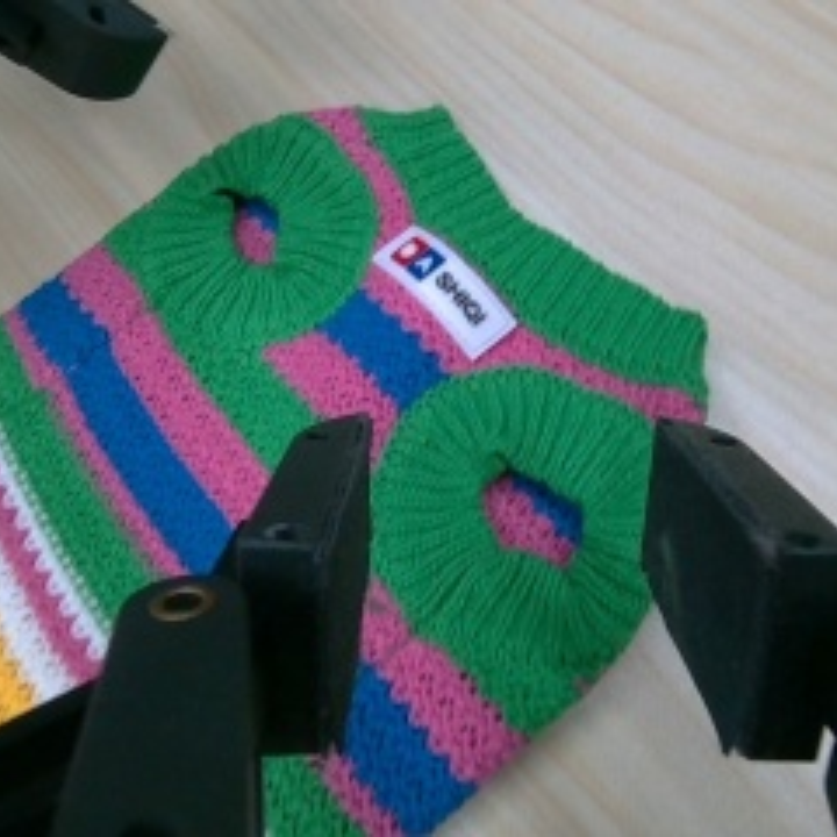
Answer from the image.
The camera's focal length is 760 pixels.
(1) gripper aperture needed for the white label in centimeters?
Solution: 1.5 cm
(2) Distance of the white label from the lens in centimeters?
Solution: 18.4 cm
